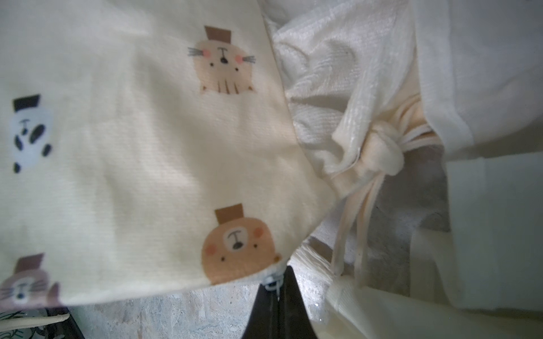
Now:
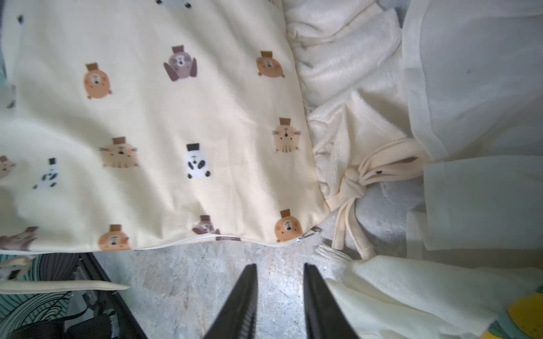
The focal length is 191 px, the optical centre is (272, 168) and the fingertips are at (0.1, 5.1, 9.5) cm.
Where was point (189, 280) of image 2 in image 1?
[141, 305]
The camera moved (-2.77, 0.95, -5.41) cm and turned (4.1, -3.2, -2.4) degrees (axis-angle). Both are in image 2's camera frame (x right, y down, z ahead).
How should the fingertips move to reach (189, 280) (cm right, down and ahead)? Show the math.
Match in image 1: (141, 305)
Lens distortion: small
Corrected for the turn = (141, 305) rotated by (-4.1, 3.2, 2.4) degrees = (144, 315)
Shift in x = 144 - 189 = -45 px
Pixels from centre = 144 - 272 = -128 px
Depth = (focal length * move right - pixels from centre * move ahead) / shift = (191 * (-2.77) - (-128) * (-5.41)) / (-45) = (-529.07 - 692.48) / (-45) = -1221.55 / (-45) = 27.1 cm
Right of the camera ≈ -12.0 cm
Down from the camera ≈ 14.9 cm
From the fingertips = (right, down, depth) - fingertips = (-12.0, 14.9, 27.1) - (0.1, 5.1, 9.5) = (-12.1, 9.8, 17.6) cm
Would closing now pinch that exact spot? no
